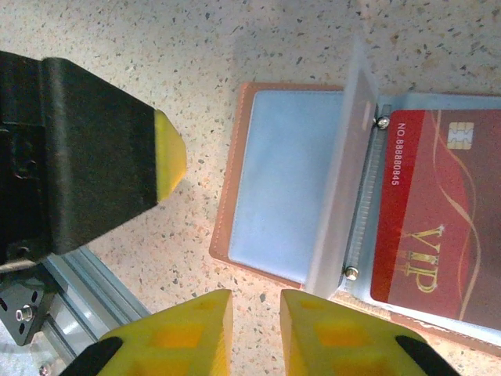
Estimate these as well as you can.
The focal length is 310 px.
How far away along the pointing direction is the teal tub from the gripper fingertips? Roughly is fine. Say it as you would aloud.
not in this picture
